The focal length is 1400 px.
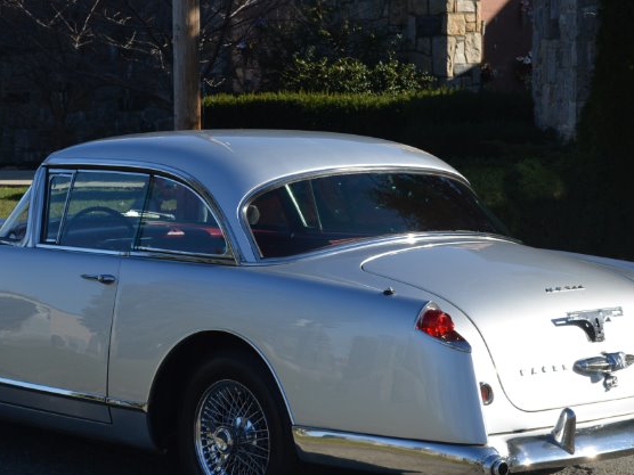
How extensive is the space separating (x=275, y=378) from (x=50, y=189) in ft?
6.30

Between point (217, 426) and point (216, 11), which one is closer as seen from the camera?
point (217, 426)

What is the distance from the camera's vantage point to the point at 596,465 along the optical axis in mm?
6727

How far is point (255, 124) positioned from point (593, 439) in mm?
15616

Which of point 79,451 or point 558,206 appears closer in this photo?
point 79,451

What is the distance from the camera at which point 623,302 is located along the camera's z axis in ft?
18.4

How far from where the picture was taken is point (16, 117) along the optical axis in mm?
24911

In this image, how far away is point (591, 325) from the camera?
540 centimetres

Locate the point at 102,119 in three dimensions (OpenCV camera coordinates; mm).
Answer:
(-4046, -2232, 26218)

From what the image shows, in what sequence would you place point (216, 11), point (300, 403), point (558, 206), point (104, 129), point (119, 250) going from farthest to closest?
1. point (104, 129)
2. point (216, 11)
3. point (558, 206)
4. point (119, 250)
5. point (300, 403)

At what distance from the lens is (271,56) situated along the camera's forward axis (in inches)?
881

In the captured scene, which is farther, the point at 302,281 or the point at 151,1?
the point at 151,1

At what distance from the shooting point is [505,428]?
503 centimetres

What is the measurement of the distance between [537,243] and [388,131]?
6577mm

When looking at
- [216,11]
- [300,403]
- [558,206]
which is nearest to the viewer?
[300,403]

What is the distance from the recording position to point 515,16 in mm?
25270

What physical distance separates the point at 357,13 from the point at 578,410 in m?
18.2

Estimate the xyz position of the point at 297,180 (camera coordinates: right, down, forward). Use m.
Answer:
(-0.09, -0.25, 6.08)

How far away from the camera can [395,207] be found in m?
6.20

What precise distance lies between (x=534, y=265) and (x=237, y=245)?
123 centimetres

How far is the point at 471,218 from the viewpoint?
650 centimetres

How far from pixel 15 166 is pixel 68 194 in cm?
1822

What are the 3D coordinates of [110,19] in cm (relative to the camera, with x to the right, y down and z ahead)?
(-246, -259, 1656)
